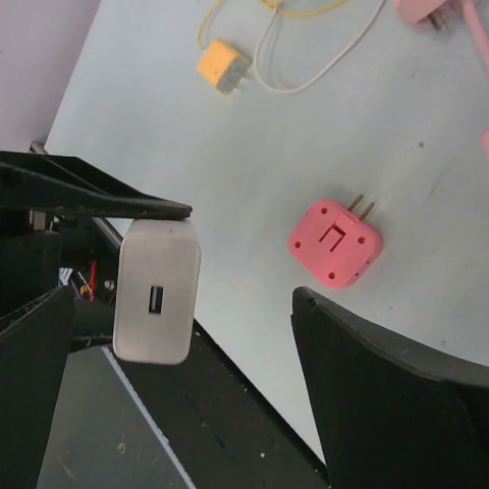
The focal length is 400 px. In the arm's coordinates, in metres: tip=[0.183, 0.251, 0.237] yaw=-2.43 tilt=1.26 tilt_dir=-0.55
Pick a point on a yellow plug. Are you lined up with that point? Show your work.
Yellow plug: pixel (223, 65)
Going straight down, the gripper lands at: (200, 294)
Offset right in the picture ≈ -0.110 m, after correcting for the viewing angle (in raw pixels, the point is right of the landing spot)
Offset up in the picture ≈ 0.260 m
Picture right, in the arm's axes = (cos(yaw), sin(yaw)) = (cos(-2.43), sin(-2.43)) = (-0.757, -0.653)
Picture up, in the arm's axes = (-sin(yaw), cos(yaw)) = (0.653, -0.757)
Move = offset right × picture right + offset up × picture up = -0.110 × (-0.757, -0.653) + 0.260 × (0.653, -0.757) = (0.253, -0.125) m
New position = tip + move = (0.183, 0.251) + (0.253, -0.125) = (0.436, 0.126) m
Length of the move = √(0.253² + (-0.125)²) = 0.282 m
Lined up (within 0.02 m)? 0.282 ≥ 0.02, so no
